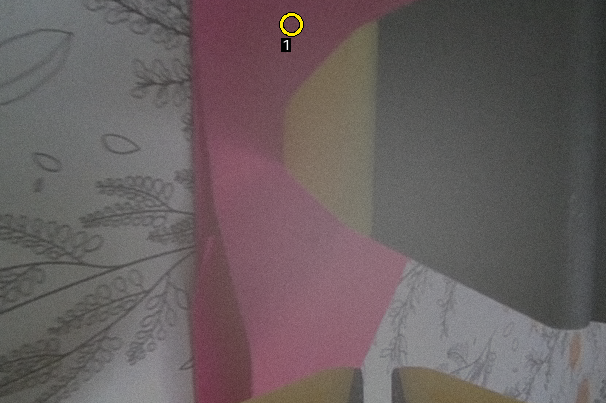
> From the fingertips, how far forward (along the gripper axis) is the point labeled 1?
66 millimetres or so.
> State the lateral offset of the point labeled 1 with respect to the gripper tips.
About 20 millimetres left, I think.
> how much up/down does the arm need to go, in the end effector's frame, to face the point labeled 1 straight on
Moving 47 millimetres up aligns it.
